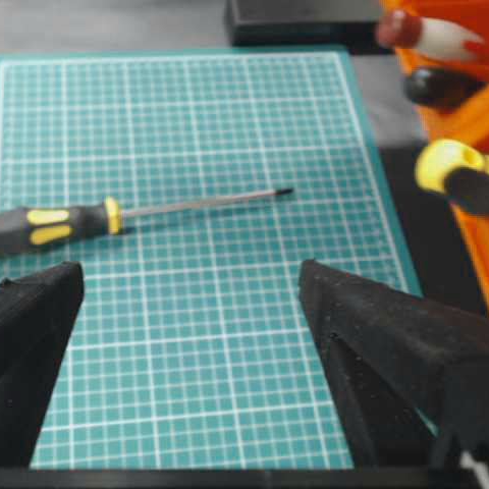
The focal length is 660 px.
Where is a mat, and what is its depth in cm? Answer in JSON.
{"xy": [194, 347], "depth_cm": 41.1}
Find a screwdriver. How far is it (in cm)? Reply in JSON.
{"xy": [76, 220], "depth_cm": 41.8}
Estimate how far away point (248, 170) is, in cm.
47.7
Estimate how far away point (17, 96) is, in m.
0.496
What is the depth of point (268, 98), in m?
0.510
